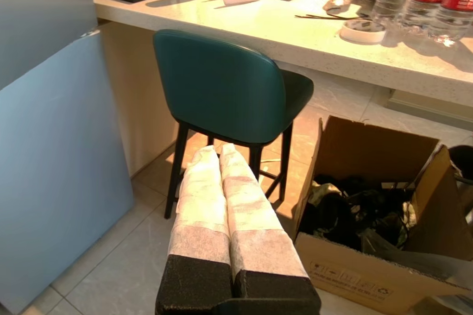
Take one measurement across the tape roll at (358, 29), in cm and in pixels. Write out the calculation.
True size ≈ 8.5 cm
Endpoints: (341, 28), (384, 33)
Size in pixels = √((384 - 341)² + (33 - 28)²) = 43 px
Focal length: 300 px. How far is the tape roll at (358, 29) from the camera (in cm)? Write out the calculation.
Distance = focal length × true size / size in pixels = 300 × 8.5 / 43 = 59.3 cm
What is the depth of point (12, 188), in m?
0.84
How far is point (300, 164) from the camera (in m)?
1.62
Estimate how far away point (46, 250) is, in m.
1.04
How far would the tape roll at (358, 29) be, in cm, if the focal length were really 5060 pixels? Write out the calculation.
Distance = focal length × true size / size in pixels = 5060 × 8.5 / 43 = 1000.2 cm
